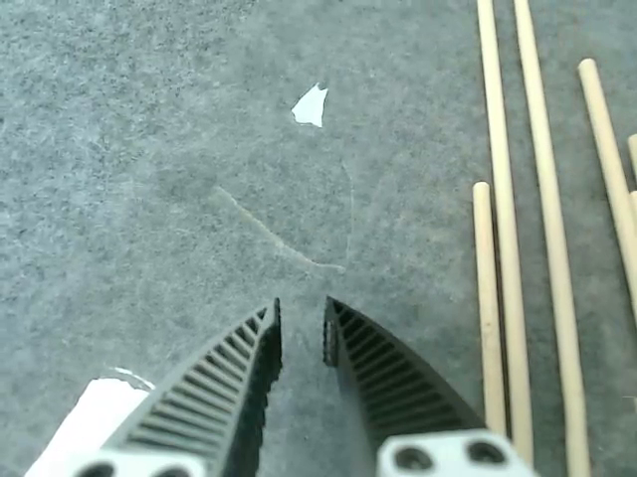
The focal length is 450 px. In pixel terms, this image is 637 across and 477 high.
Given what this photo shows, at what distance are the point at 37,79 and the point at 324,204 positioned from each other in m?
0.132

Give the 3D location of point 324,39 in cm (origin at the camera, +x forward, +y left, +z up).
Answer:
(18.7, -0.3, 8.2)

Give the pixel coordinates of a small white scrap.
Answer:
[310,104]

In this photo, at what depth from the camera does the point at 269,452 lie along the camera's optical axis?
0.472ft

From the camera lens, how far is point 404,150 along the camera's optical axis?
0.564ft

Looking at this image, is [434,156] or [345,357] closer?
[345,357]

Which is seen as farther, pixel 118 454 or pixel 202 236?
pixel 202 236

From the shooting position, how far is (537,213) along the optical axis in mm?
163

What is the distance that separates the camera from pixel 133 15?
19.4 centimetres

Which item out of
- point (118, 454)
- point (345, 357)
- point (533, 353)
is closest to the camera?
point (118, 454)

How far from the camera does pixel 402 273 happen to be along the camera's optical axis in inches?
6.25

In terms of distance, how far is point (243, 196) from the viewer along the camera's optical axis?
0.554 feet

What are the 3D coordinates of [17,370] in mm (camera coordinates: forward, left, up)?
(154, 103, -45)

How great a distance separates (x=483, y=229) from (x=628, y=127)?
73 mm

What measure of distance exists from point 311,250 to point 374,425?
8.5 cm

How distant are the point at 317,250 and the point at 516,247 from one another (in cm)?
6.9

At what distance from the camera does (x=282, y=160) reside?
17.3 centimetres

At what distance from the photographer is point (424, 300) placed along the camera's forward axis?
0.156 metres
